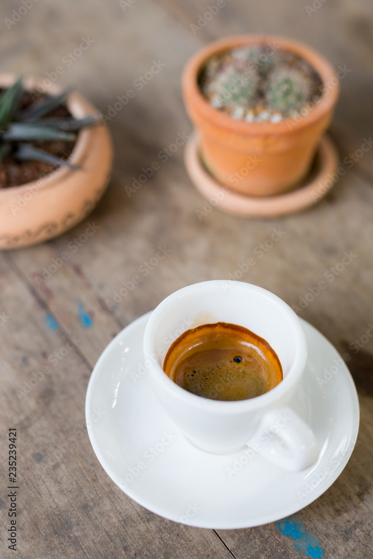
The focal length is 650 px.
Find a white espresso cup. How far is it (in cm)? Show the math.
Pixel: (242, 414)
Edge pixels: (187, 287), (289, 469)
Size in the image = sqrt((289 - 187)**2 + (469 - 287)**2) = 209 px
Physical size ~ 8.4 cm
Depth = focal length * physical size / size in the image = 650 * 8.4 / 209 = 26.1 cm
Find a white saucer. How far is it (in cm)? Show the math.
Pixel: (199, 472)
Edge pixels: (88, 431), (352, 449)
Size in the image = sqrt((352 - 88)**2 + (449 - 431)**2) = 265 px
Physical size ~ 11.4 cm
Depth = focal length * physical size / size in the image = 650 * 11.4 / 265 = 28.0 cm
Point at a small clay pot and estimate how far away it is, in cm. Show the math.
Pixel: (258, 140)
Edge pixels: (213, 43), (291, 188)
Size in the image = sqrt((291 - 213)**2 + (188 - 43)**2) = 165 px
Physical size ~ 9.5 cm
Depth = focal length * physical size / size in the image = 650 * 9.5 / 165 = 37.4 cm
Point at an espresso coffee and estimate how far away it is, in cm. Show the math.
Pixel: (222, 362)
Edge pixels: (165, 356), (282, 370)
Size in the image = sqrt((282 - 165)**2 + (370 - 356)**2) = 118 px
Physical size ~ 5.3 cm
Depth = focal length * physical size / size in the image = 650 * 5.3 / 118 = 29.2 cm
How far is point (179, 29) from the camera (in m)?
0.49
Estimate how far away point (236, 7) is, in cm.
49.9
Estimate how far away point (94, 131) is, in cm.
37.6
